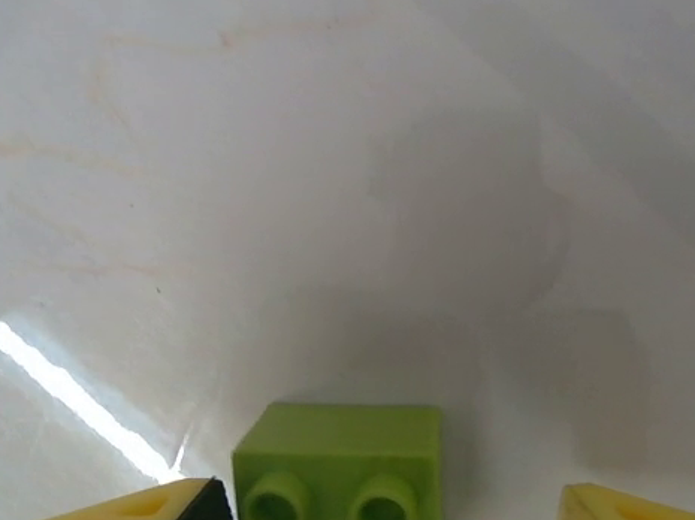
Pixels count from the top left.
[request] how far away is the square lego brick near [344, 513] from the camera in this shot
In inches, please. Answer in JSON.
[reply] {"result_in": 3.4}
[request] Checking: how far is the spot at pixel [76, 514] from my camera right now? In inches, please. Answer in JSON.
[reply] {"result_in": 3.0}
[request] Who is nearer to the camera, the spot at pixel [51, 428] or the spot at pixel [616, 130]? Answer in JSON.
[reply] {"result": "spot at pixel [616, 130]"}
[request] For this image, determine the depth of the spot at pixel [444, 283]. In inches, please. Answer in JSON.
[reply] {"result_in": 4.0}
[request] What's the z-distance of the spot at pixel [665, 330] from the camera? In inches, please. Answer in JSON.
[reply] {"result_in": 3.8}
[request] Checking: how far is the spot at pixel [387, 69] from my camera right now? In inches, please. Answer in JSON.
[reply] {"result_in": 3.9}
